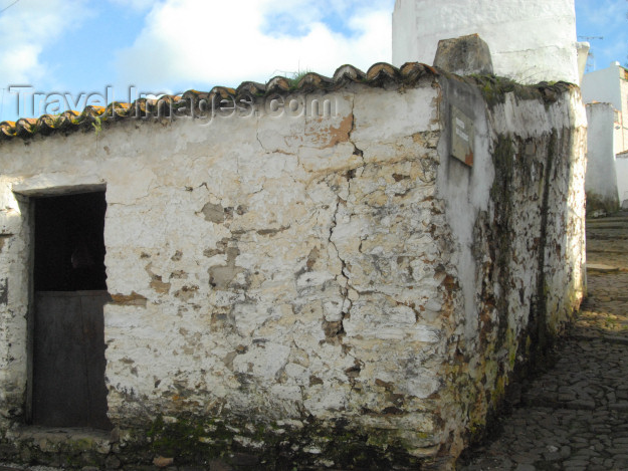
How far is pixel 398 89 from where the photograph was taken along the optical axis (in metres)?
3.53

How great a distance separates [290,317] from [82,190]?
215cm

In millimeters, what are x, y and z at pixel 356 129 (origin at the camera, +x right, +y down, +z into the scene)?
(273, -690, 3616)

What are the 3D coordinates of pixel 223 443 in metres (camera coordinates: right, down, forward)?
(-0.63, 1.44, 3.85)

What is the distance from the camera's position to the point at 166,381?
4.06 meters

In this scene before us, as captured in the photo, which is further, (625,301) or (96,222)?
(625,301)

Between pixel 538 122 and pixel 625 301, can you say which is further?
pixel 625 301

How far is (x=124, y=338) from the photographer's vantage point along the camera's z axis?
419cm

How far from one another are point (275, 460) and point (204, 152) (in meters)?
2.19

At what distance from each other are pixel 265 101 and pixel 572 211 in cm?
449

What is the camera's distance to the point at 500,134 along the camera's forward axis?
14.8 feet

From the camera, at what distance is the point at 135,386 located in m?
4.15

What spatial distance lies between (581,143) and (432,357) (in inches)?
192

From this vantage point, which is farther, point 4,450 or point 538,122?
point 538,122

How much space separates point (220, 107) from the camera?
13.1 ft

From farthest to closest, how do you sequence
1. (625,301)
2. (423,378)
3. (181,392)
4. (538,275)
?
(625,301) > (538,275) > (181,392) > (423,378)

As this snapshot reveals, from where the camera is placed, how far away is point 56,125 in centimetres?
439

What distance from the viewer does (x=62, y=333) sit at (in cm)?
476

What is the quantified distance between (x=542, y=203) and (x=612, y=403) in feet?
6.49

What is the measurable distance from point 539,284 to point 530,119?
1.58 meters

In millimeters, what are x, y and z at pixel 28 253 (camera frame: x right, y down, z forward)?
(-2450, 155, 4731)

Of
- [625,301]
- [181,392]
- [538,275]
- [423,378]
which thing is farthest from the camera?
[625,301]

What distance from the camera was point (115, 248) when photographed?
4.25m
